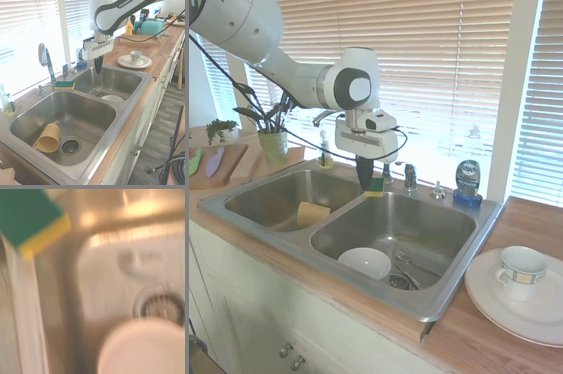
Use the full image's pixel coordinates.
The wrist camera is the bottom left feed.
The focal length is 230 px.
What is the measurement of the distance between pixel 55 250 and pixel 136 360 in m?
0.26

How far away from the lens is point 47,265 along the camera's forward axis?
1.548 ft

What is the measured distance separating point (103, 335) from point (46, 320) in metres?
0.12

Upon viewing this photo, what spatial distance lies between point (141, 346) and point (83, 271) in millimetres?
186

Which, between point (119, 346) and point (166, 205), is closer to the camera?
point (119, 346)

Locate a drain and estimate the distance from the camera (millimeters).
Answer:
(165, 306), 468 millimeters

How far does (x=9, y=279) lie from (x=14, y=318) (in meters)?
0.08

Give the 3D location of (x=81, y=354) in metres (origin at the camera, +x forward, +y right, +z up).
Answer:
(0.465, -0.022, -0.146)

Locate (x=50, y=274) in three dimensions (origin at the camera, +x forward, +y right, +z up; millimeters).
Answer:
(471, -85, 14)

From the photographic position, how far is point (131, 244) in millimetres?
472

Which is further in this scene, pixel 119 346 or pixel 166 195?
pixel 166 195

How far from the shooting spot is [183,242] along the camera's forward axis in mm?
472

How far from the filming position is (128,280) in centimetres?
47.1

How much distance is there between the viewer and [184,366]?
36.6cm

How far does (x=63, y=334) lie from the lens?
0.47m

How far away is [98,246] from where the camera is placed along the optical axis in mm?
473

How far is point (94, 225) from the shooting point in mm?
474
